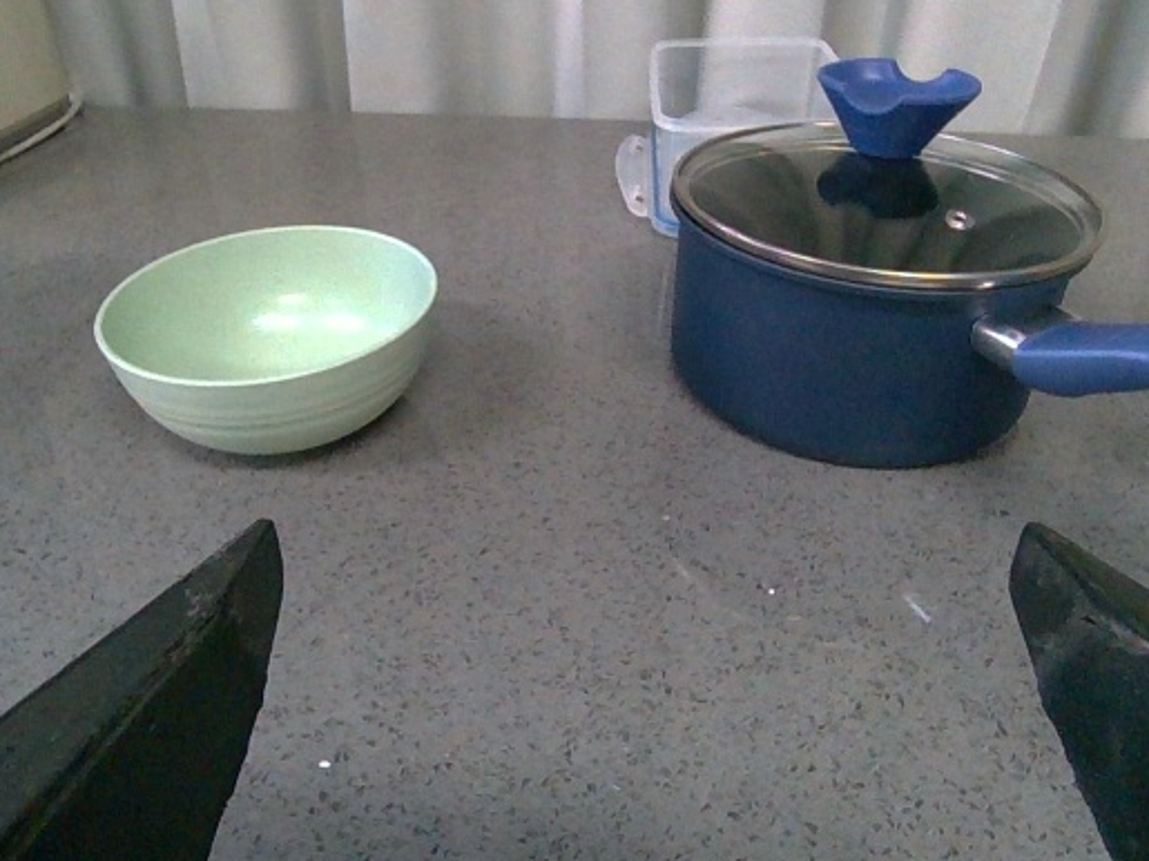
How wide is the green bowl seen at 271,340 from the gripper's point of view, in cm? The green bowl seen at 271,340: about 12.4 cm.
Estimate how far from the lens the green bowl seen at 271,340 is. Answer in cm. It's roughly 41.9 cm from the lens.
